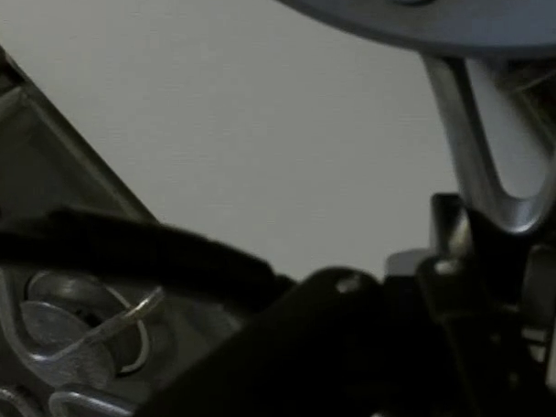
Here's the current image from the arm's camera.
* **depth reading for pixel x=198, y=404:** 94 millimeters
* **depth reading for pixel x=259, y=177:** 285 millimeters
* **depth reading for pixel x=18, y=371:** 372 millimeters
* **depth reading for pixel x=298, y=194:** 282 millimeters
* **depth reading for pixel x=163, y=395:** 97 millimeters
